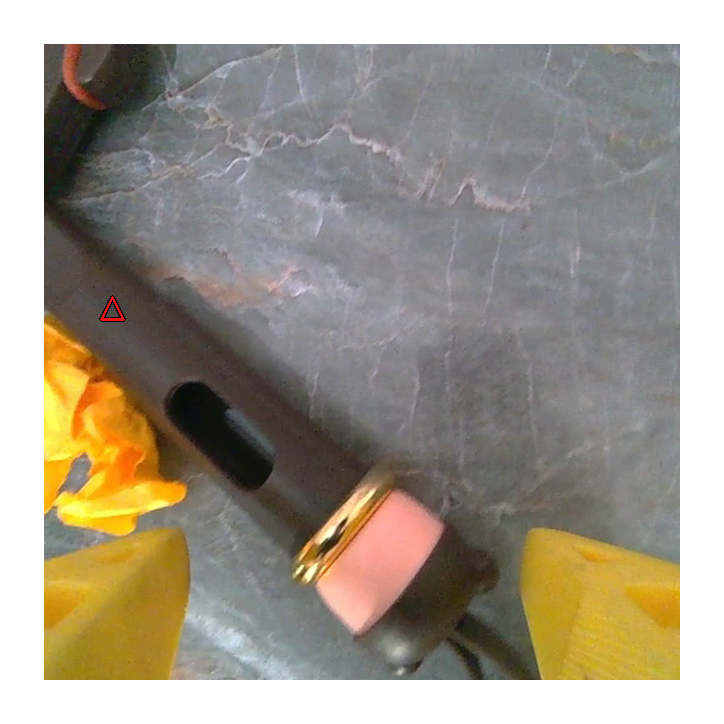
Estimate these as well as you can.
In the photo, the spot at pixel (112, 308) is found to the left of the gripper.
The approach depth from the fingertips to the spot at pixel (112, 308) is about 3.9 cm.
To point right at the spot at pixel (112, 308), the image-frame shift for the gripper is up.
